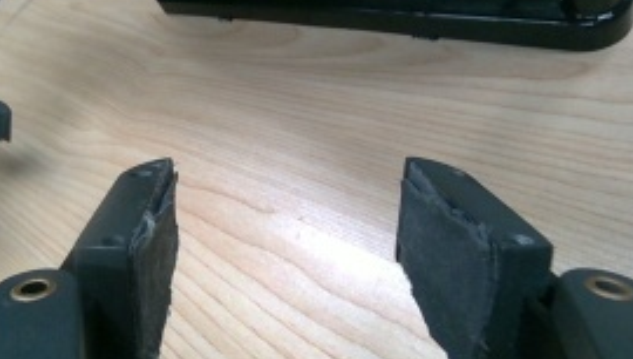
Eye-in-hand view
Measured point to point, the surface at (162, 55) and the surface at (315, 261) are 188 mm apart.
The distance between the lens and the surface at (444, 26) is 224 mm.
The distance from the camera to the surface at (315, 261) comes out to 197 mm.
